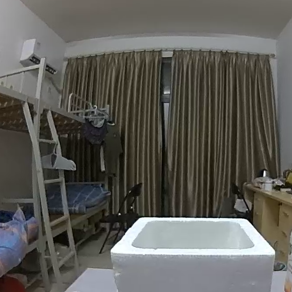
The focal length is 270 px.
sensor-to-point (228, 99) distance = 3.86 metres
point (183, 27) observed depth = 3.97 metres
camera-to-point (110, 138) distance = 3.75 metres
z offset point (209, 67) from point (33, 152) = 2.12 metres
est. distance point (110, 138) to point (106, 200) = 0.86 metres
camera proximity point (106, 200) vs point (9, 80) = Point (9, 80)
